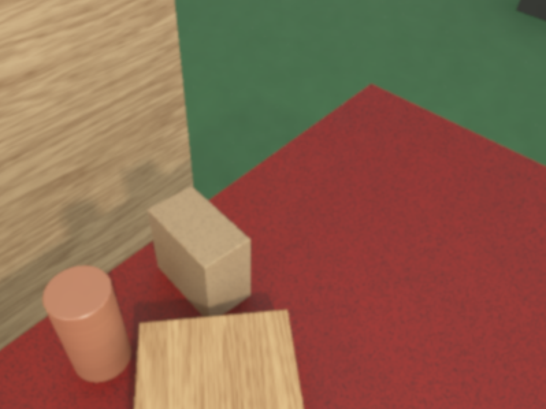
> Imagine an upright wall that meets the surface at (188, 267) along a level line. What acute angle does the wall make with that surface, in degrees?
0
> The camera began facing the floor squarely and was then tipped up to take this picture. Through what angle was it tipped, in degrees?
44
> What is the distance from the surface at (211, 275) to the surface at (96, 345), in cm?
8.0
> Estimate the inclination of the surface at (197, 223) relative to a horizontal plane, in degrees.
0
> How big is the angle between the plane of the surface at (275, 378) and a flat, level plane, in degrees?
0
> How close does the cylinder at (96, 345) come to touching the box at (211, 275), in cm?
5.1
